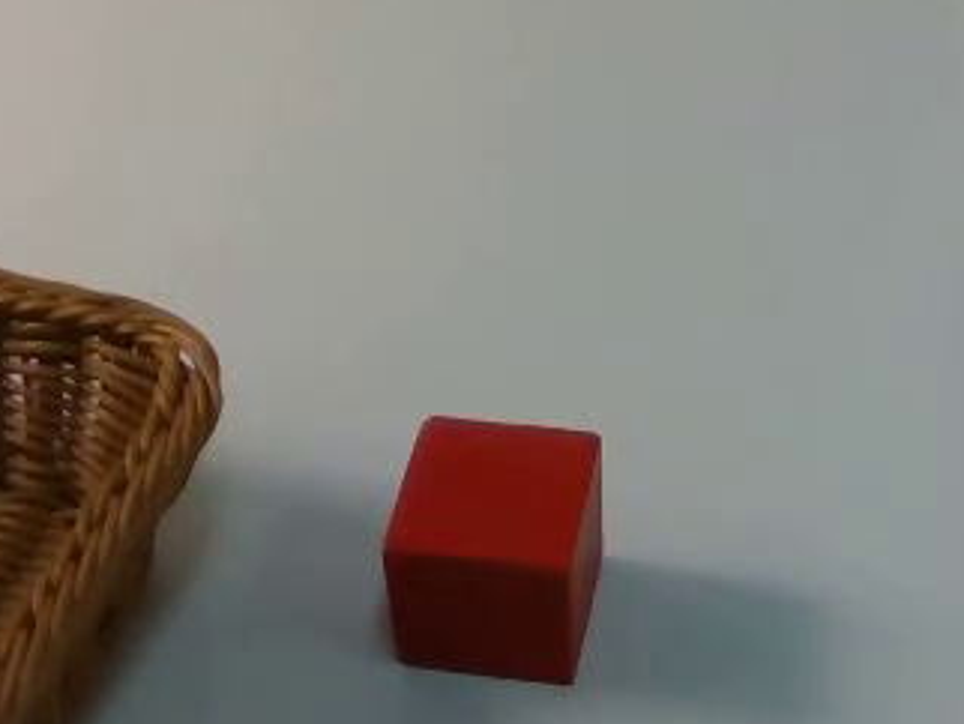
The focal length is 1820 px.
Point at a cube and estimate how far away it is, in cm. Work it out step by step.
Location: (498, 548)
Opposite edges: (479, 673), (507, 423)
Size in pixels = √((507 - 479)² + (673 - 423)²) = 252 px
Real size ≈ 6.8 cm
Depth = focal length × real size / size in pixels = 1820 × 6.8 / 252 = 49.1 cm
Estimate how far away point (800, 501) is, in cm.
53.8
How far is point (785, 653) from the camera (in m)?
0.501
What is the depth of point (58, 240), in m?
0.624
